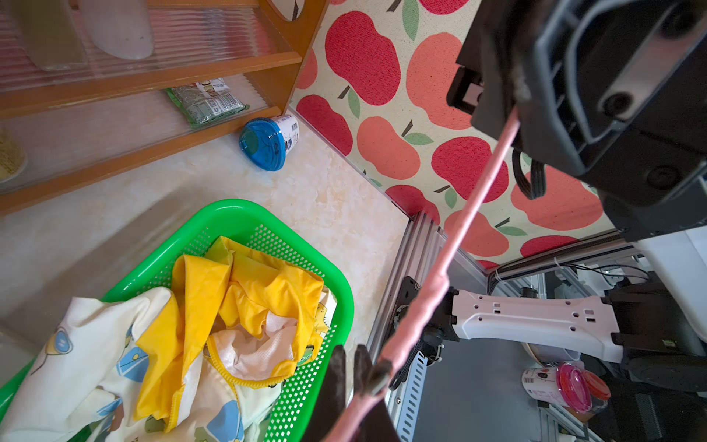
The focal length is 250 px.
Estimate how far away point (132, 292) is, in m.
0.272
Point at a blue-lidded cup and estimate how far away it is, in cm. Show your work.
Location: (267, 143)
Opposite edges: (239, 148), (297, 141)
Size in pixels = √((297 - 239)² + (148 - 141)²) = 58 px
True size ≈ 11.6 cm
Depth = focal length × true size / size in pixels = 250 × 11.6 / 58 = 50.0 cm
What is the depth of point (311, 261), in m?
0.393
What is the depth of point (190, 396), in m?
0.277
